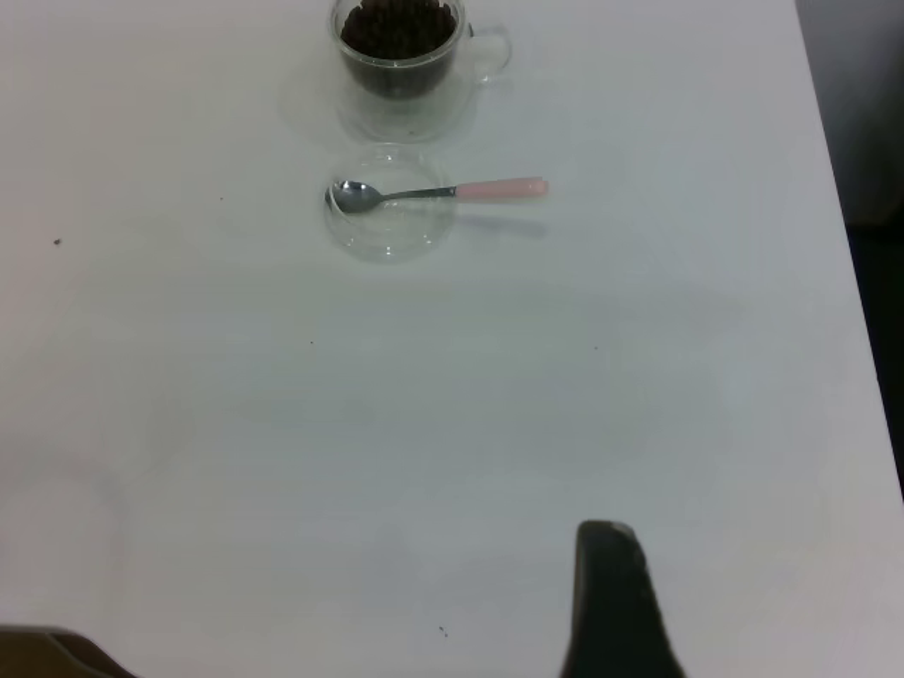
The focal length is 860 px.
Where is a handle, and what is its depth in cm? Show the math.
Location: (531, 187)
Endpoints: (455, 194), (546, 185)
Size in pixels = sqrt((546 - 455)**2 + (194 - 185)**2) = 91 px
Actual size ~ 6.0 cm
Depth = focal length * actual size / size in pixels = 860 * 6.0 / 91 = 56.7 cm
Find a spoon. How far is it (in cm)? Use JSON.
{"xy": [353, 197], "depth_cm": 56.3}
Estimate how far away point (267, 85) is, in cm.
60.8
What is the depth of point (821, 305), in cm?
52.5
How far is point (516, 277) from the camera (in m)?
0.535
